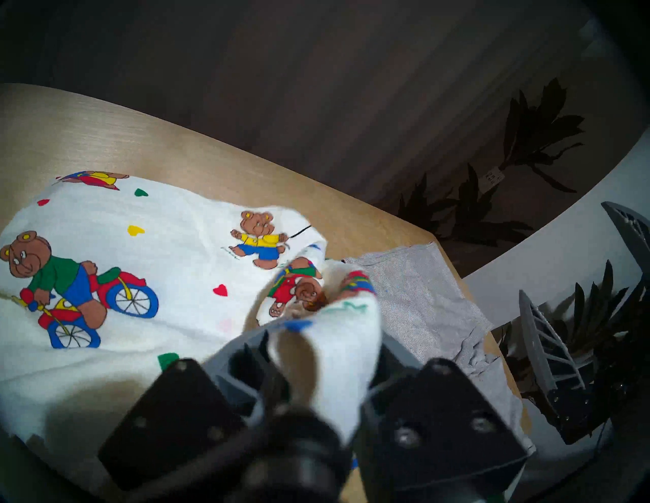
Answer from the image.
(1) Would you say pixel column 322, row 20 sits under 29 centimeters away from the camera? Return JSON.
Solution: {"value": false}
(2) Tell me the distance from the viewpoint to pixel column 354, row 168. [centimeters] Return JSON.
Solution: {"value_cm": 111.7}
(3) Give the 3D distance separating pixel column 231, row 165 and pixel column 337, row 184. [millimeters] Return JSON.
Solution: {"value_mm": 910}
